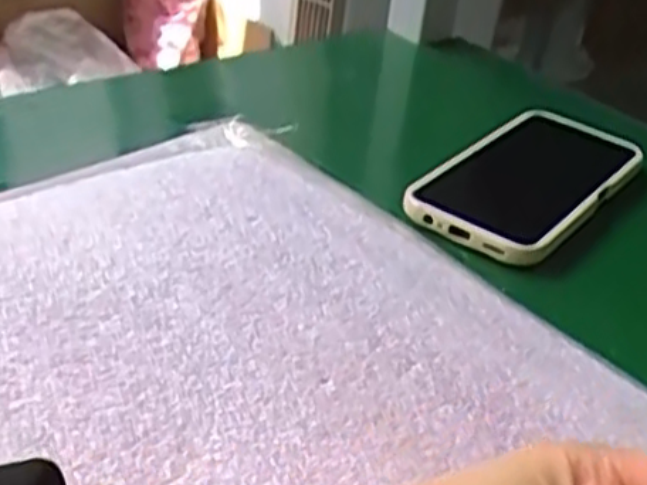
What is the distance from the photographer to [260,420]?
0.339 m

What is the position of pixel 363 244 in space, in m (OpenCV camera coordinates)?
(0.019, 0.001, 0.436)

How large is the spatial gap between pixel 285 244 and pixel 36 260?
0.111m

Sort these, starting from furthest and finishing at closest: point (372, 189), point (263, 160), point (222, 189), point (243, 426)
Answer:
point (372, 189)
point (263, 160)
point (222, 189)
point (243, 426)

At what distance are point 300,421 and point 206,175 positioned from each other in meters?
0.185

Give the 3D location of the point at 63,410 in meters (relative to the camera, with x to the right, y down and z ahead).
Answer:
(-0.095, 0.061, 0.334)

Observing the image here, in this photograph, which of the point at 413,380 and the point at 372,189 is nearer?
the point at 413,380

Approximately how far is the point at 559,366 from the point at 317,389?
10.5 cm

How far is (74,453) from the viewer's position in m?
0.318

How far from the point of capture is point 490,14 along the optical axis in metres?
2.026

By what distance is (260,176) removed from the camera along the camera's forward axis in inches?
19.43

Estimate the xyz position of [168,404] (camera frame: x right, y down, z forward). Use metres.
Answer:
(-0.058, 0.061, 0.341)

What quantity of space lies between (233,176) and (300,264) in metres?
0.093

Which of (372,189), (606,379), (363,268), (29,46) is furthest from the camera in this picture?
(29,46)

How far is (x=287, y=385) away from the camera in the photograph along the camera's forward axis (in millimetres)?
351

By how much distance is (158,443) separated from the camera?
0.326 metres

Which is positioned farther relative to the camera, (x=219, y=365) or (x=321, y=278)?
(x=321, y=278)

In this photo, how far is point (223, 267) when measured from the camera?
0.406 meters

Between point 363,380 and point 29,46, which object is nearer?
point 363,380

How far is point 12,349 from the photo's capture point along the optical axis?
0.355m

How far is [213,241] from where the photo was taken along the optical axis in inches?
16.54

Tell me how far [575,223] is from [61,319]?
0.930 ft

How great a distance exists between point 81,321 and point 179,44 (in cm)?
169.1
